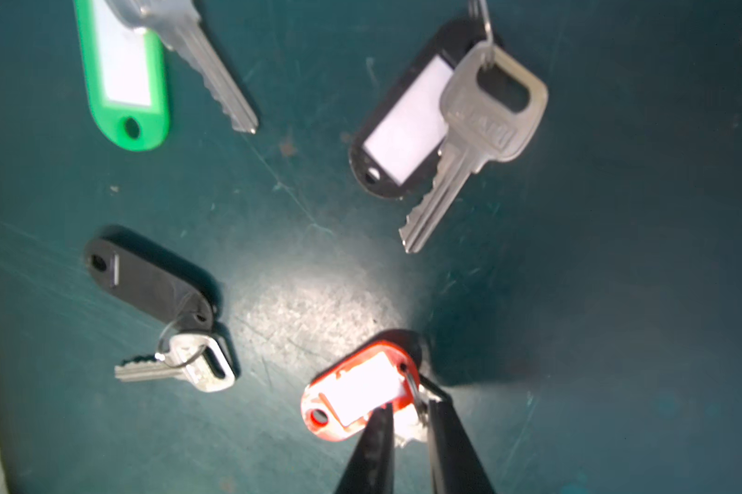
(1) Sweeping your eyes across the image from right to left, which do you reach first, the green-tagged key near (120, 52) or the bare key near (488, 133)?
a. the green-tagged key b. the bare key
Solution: b
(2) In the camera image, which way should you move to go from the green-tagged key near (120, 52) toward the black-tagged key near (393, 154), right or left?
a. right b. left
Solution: a
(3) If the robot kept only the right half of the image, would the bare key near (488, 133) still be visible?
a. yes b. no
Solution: a
